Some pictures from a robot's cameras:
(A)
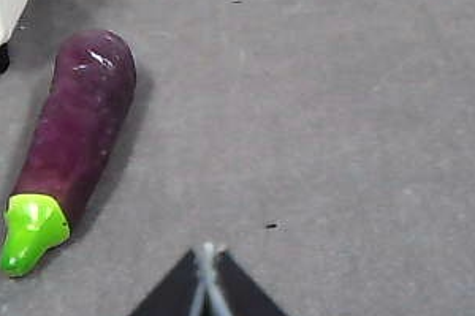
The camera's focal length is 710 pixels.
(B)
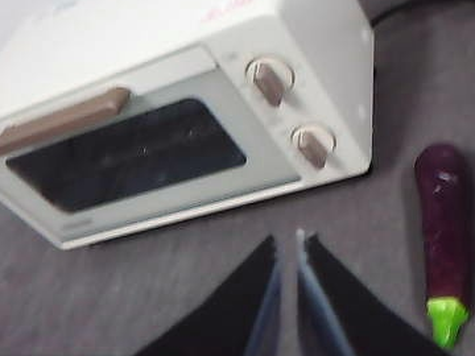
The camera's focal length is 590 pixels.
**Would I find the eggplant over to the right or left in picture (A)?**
left

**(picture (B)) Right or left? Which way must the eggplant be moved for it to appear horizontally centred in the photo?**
left

